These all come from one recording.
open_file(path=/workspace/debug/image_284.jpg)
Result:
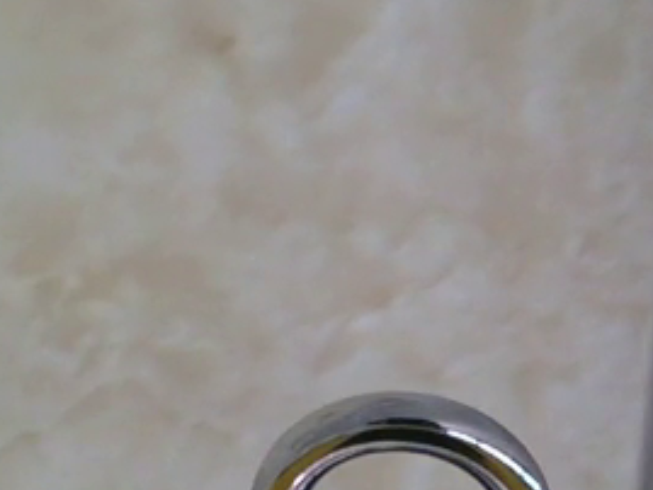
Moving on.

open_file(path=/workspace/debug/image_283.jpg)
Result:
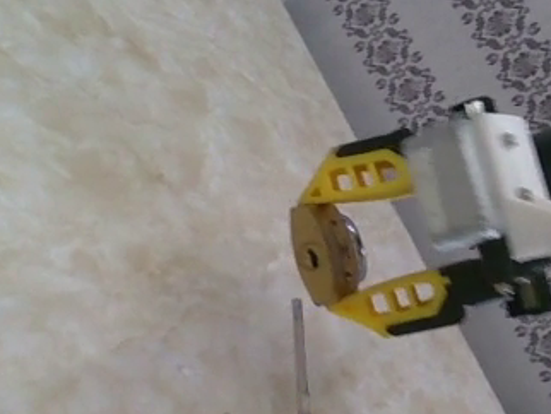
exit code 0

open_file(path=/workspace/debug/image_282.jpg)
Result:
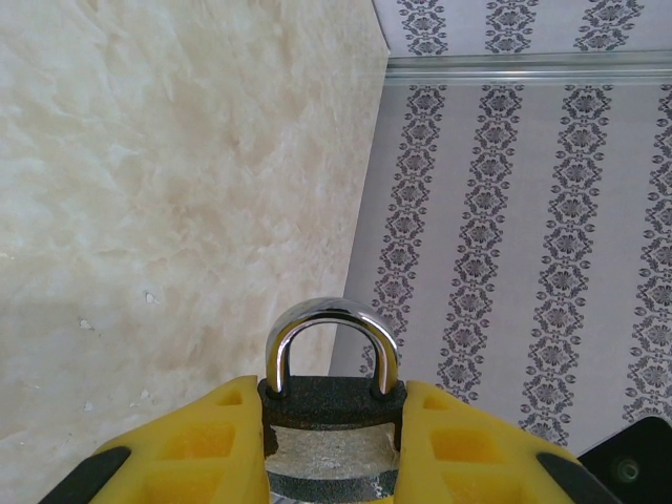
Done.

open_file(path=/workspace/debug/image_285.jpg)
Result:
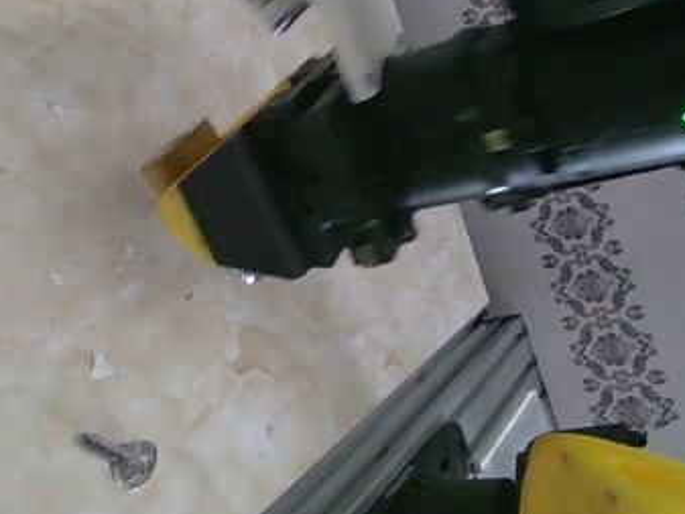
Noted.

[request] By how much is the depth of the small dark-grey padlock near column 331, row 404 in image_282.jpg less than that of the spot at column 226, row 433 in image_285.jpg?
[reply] 315 mm.
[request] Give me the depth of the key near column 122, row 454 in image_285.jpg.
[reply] About 337 mm.
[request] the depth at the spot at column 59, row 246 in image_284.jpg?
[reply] About 251 mm.
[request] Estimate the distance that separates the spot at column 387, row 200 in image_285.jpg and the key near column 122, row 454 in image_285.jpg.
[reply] About 159 mm.
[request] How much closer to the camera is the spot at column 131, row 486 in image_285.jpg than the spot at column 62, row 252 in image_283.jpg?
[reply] 54 mm.
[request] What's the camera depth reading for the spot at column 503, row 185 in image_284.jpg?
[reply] About 424 mm.
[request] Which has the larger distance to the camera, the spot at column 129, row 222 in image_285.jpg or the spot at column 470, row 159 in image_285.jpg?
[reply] The spot at column 129, row 222 in image_285.jpg.
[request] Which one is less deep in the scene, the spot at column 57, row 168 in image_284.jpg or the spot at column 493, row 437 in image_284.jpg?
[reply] The spot at column 493, row 437 in image_284.jpg.
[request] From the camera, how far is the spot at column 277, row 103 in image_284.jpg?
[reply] About 310 mm.
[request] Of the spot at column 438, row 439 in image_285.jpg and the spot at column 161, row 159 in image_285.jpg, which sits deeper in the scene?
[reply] The spot at column 438, row 439 in image_285.jpg.
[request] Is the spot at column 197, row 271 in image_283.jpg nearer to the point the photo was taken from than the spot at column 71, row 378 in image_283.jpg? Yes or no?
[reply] No.
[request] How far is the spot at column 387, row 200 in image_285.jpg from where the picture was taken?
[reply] About 283 mm.
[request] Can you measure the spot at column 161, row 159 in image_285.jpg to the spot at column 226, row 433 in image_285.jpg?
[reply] About 149 mm.
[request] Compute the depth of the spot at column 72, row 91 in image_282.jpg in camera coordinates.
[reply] About 222 mm.
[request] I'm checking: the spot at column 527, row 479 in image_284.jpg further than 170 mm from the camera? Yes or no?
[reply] No.
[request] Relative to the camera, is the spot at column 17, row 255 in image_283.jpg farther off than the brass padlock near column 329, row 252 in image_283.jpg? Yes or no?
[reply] Yes.
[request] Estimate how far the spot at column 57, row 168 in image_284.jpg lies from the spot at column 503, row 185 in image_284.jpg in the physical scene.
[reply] About 229 mm.
